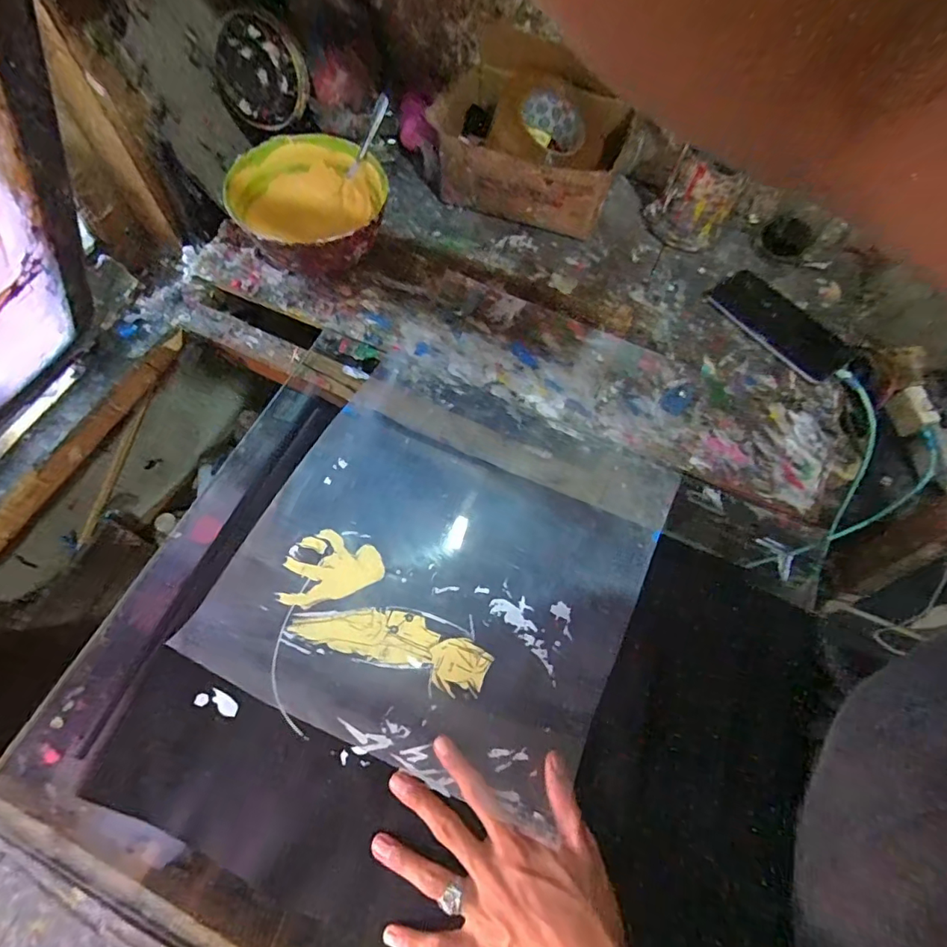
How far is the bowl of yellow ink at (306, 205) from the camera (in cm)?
58.9
